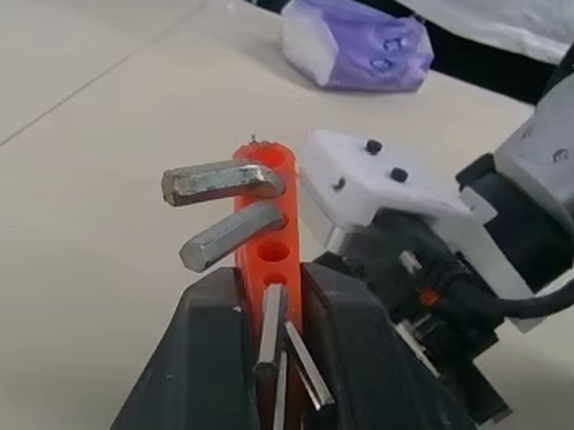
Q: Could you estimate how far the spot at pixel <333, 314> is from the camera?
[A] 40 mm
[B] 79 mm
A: [B]
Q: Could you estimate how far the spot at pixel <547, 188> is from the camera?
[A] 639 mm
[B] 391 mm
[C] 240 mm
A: [C]
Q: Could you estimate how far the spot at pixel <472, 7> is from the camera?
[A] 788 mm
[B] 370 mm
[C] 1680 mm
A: [A]
